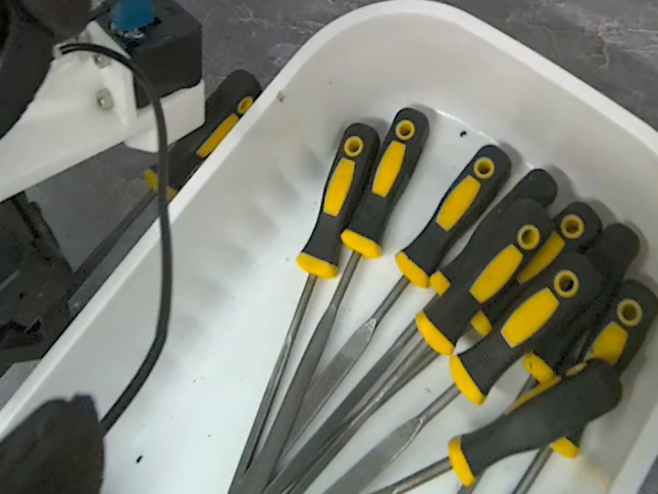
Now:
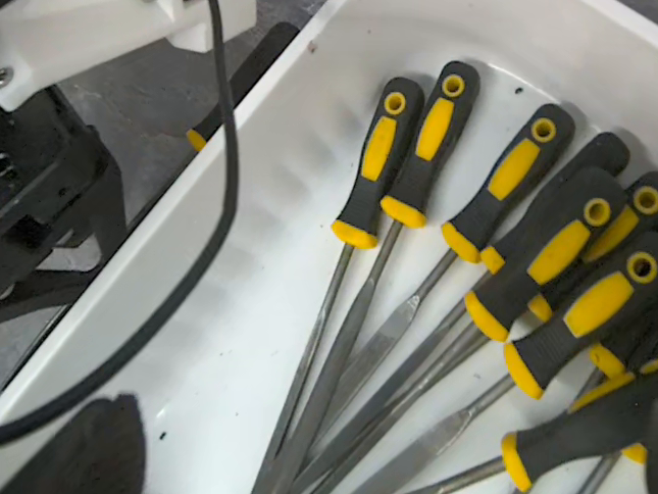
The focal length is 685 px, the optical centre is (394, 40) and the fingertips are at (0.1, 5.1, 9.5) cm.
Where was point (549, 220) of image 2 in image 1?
[489, 246]
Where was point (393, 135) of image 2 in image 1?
[352, 174]
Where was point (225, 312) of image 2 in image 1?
[199, 342]
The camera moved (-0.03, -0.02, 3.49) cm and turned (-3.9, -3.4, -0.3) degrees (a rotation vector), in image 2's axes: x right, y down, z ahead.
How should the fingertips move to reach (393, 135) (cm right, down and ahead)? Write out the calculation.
Match in image 1: (352, 174)
Lens distortion: small
With the camera's turn undone = (352, 174) rotated by (3.9, 3.4, 0.3) degrees = (392, 126)
Disparity in y = 126 - 135 = -9 px, too small to triangulate
Depth: about 25.5 cm
Right of the camera: about -0.1 cm
Down from the camera: about 3.3 cm
Offset = (right, down, depth) - fingertips = (-0.1, 3.3, 25.5) - (0.1, 5.1, 9.5) = (-0.2, -1.8, 16.0) cm
Between the fingers? no
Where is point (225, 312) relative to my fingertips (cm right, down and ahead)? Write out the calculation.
Match in image 1: (199, 342)
Lens distortion: small, but non-square pixels can throw off triangulation
Depth: about 25.4 cm
Right of the camera: about -6.3 cm
Down from the camera: about 9.4 cm
Offset = (right, down, depth) - fingertips = (-6.3, 9.4, 25.4) - (0.1, 5.1, 9.5) = (-6.4, 4.3, 15.9) cm
Between the fingers? no
